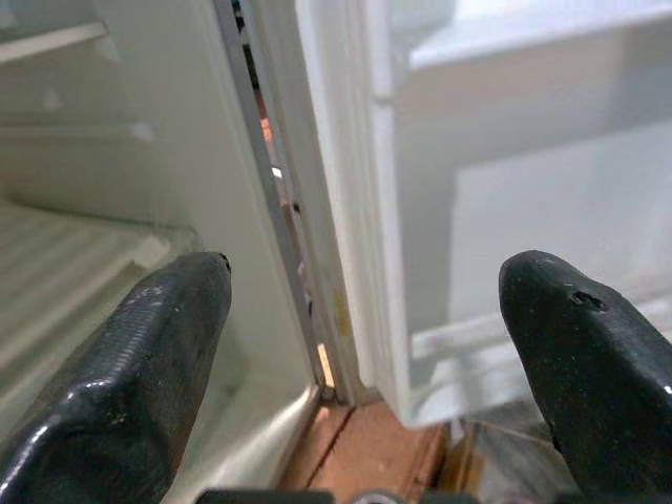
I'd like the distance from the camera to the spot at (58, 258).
I'd say 37.6 cm.
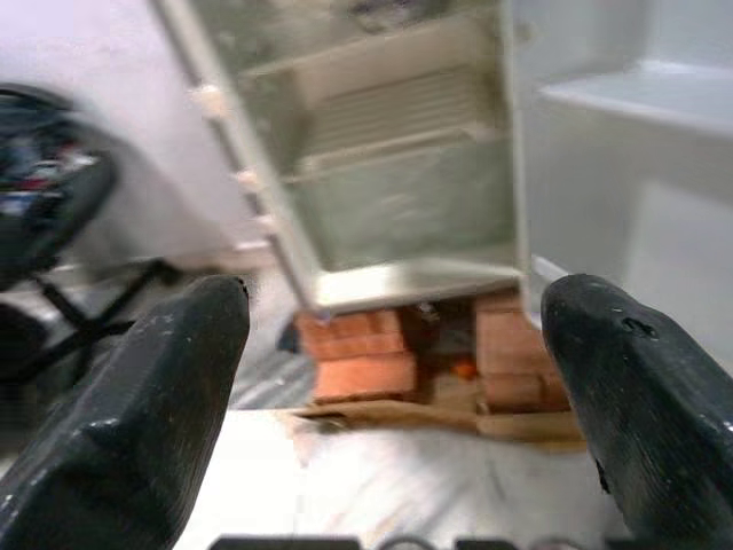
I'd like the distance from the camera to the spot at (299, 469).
I'd say 87.9 cm.
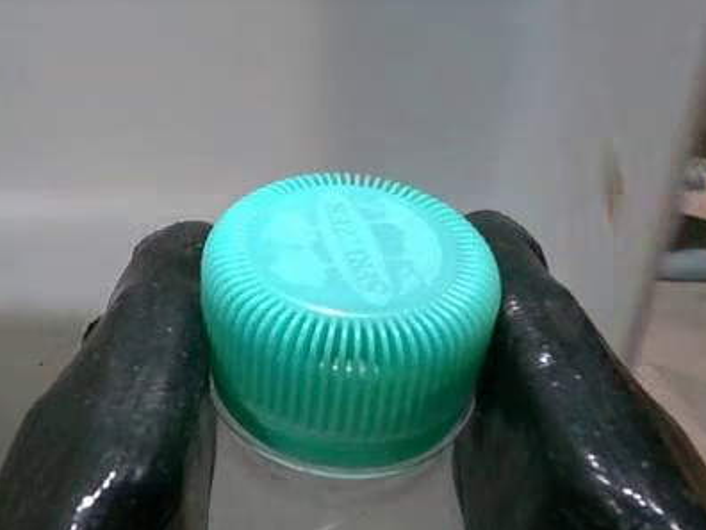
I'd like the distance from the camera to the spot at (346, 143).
I'd say 29.1 cm.
